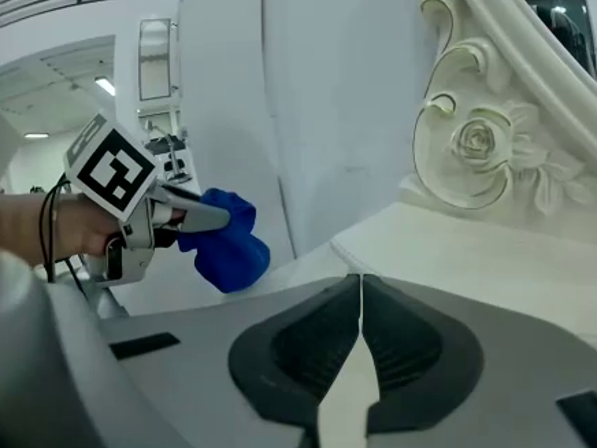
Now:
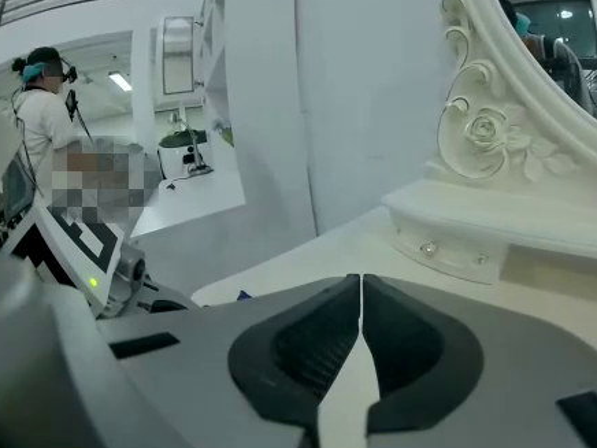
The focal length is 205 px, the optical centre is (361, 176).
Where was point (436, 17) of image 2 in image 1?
out of view
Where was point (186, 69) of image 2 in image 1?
[163, 73]
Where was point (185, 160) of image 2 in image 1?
[166, 168]
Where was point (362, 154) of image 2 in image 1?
[331, 165]
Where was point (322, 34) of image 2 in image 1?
[287, 27]
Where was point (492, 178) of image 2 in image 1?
[489, 208]
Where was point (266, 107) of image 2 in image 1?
[228, 113]
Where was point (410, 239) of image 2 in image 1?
hidden
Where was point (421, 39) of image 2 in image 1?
[393, 20]
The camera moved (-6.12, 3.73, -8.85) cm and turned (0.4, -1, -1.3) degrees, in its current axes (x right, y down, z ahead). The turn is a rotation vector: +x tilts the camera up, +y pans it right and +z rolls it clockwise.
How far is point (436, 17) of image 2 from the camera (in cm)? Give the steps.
Same point in image 1: out of view, so can't triangulate
Depth by eye ≈ 32.6 cm
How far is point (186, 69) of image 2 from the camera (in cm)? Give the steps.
Same point in image 1: (163, 73)
Lens distortion: too large to triangulate
Depth by eye ≈ 106.5 cm
